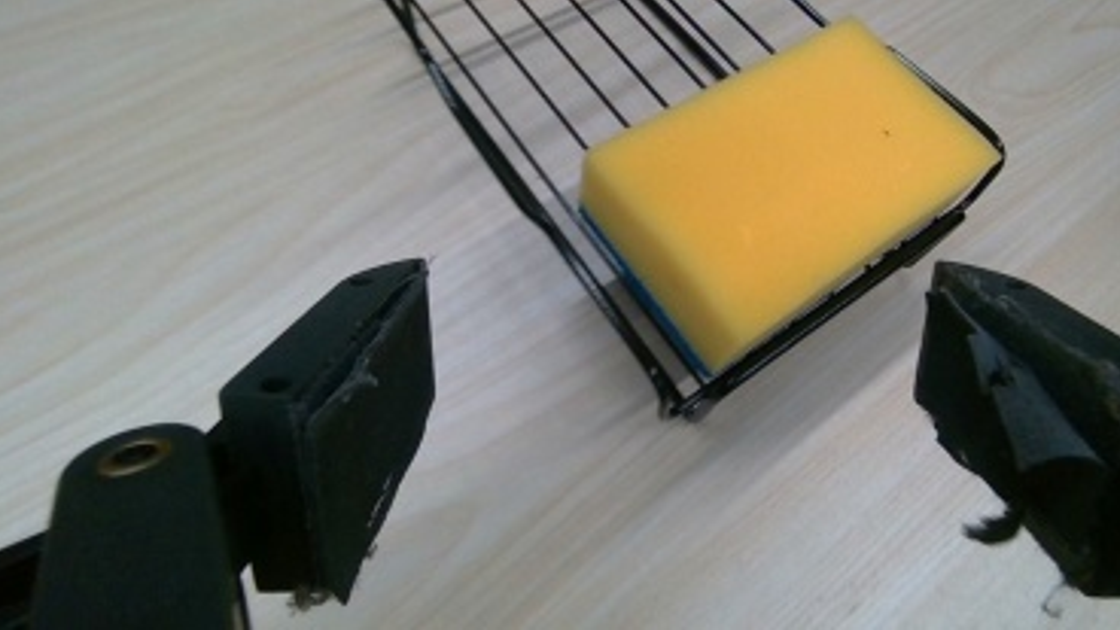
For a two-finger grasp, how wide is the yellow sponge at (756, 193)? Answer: 7.0 cm
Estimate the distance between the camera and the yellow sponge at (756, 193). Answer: 18.8 cm
